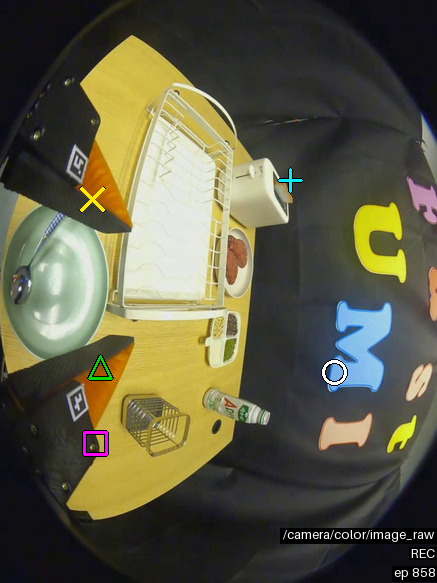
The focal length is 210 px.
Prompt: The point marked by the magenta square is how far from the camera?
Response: 2.5 in

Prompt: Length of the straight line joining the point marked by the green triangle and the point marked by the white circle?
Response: 34.3 in

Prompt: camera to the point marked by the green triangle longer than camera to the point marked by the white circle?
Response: No

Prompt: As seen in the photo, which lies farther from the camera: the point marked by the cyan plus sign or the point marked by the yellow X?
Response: The point marked by the cyan plus sign

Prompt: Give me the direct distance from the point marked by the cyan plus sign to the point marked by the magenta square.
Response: 37.3 in

